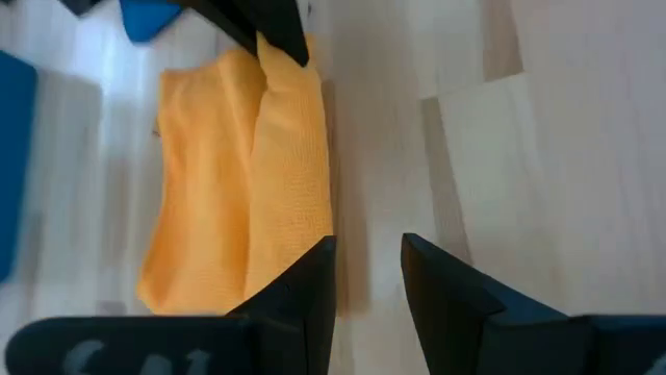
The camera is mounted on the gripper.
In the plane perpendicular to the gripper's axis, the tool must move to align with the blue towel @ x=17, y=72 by 35 cm to the left and 5 cm up.
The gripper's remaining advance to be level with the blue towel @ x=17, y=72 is 27 cm.
